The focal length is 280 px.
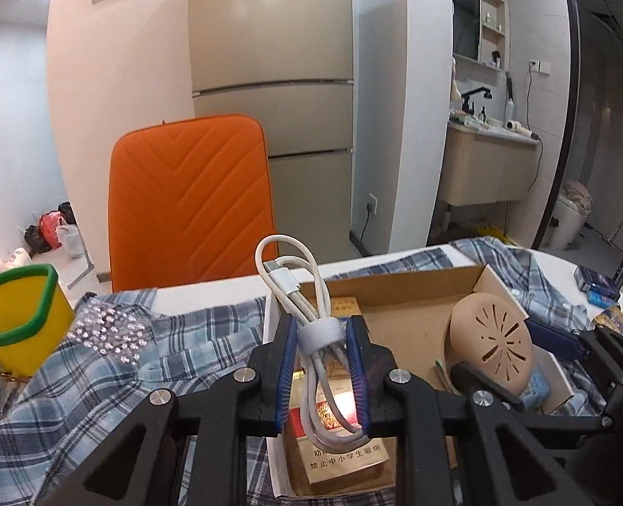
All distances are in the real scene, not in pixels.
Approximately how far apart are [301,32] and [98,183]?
1237 mm

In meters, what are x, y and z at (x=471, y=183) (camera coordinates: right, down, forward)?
(0.804, -0.350, 1.205)

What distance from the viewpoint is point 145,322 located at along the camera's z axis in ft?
0.84

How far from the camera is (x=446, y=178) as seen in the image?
1239mm

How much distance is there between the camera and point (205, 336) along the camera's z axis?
252 mm

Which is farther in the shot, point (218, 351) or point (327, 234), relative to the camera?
point (327, 234)

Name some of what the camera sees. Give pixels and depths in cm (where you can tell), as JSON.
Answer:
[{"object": "coiled white cable", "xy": [314, 347]}, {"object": "orange chair", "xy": [192, 197], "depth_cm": 46.2}, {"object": "open cardboard box", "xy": [410, 283], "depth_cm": 26.7}]

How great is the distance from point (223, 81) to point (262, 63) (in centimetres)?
12.8

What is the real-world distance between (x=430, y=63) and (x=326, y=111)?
1.701ft

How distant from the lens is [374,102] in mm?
1143

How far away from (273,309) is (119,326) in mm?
170

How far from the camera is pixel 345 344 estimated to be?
0.12m

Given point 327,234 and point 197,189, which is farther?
point 327,234

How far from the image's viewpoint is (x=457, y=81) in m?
1.29

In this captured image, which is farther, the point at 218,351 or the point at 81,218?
the point at 81,218

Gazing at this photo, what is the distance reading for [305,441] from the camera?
152 millimetres

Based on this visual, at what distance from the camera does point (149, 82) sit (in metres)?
0.95

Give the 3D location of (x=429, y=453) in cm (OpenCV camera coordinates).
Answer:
(2.6, 4.4, 4.6)
